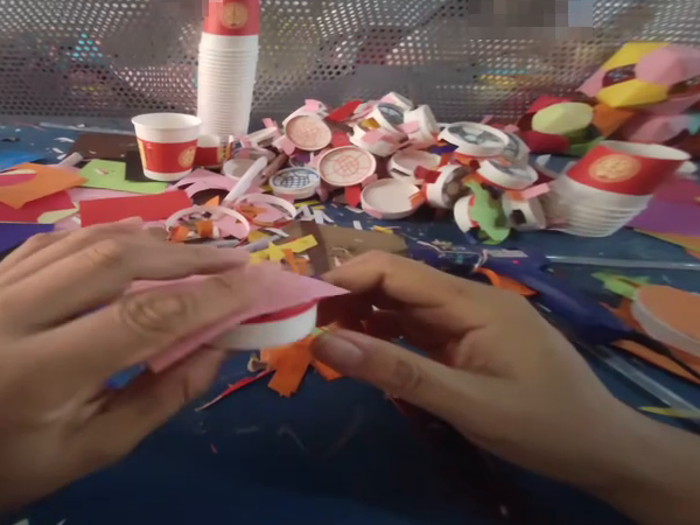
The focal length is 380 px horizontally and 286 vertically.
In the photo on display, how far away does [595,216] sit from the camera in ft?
1.431

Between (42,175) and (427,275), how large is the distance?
14.80 inches

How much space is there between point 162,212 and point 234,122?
0.232 m

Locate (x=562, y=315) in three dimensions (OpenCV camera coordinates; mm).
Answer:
(130, 43, 329)

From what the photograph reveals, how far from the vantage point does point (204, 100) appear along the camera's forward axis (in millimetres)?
419

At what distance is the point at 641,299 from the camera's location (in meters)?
0.365

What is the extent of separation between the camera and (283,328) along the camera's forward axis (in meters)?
0.138

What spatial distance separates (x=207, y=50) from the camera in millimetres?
374

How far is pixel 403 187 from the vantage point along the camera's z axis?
40.4cm

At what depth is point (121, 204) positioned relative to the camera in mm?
310

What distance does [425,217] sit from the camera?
1.382 ft

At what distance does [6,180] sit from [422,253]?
400 mm

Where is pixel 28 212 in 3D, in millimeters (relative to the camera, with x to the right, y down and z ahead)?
(-274, -54, 259)

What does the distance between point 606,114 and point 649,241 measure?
0.835 feet

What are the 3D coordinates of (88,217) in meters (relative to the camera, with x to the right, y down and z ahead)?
(-0.227, -0.050, 0.284)

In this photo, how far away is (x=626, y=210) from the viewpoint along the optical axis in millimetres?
439

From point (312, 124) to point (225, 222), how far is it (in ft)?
0.565
